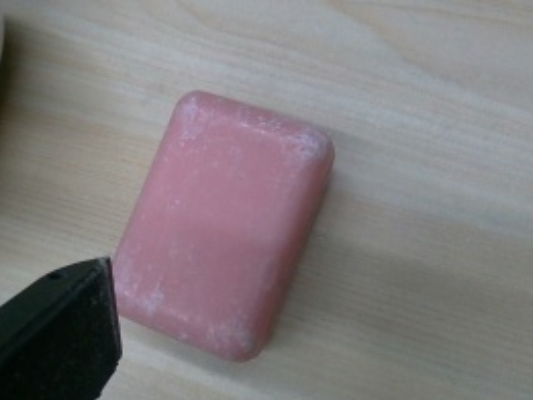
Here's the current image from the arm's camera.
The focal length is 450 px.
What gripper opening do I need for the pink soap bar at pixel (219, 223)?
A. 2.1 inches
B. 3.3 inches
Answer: A
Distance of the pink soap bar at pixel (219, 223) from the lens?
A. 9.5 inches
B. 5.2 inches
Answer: B
